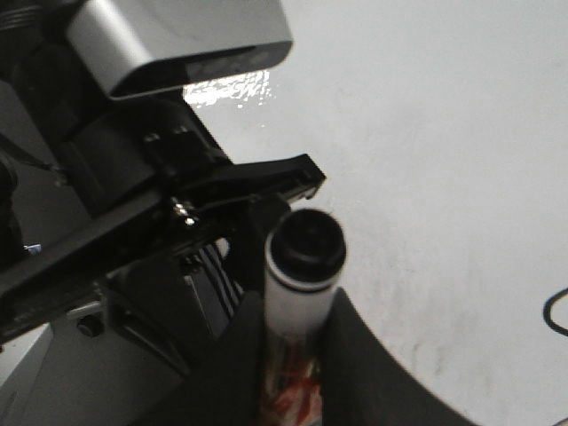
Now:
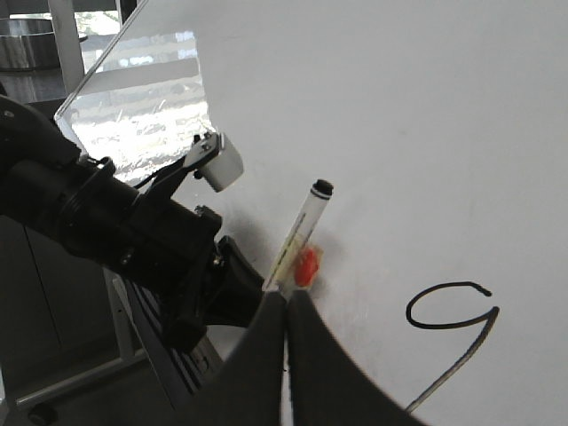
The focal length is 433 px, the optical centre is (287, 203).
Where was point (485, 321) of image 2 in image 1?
out of view
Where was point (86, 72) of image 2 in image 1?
out of view
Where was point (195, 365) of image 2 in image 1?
hidden
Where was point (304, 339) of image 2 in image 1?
on the gripper
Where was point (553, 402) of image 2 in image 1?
out of view
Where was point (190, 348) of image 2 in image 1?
moved
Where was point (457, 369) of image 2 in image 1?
out of view
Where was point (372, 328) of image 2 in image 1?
[490, 322]
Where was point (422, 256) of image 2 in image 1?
out of view
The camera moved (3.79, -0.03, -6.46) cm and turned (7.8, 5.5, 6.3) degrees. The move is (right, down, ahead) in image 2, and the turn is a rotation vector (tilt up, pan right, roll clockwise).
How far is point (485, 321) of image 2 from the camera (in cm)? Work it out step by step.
In image 1: out of view, so can't triangulate
Depth ≈ 26.6 cm
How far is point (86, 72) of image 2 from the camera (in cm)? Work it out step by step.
In image 1: out of view, so can't triangulate
Depth ≈ 85.9 cm
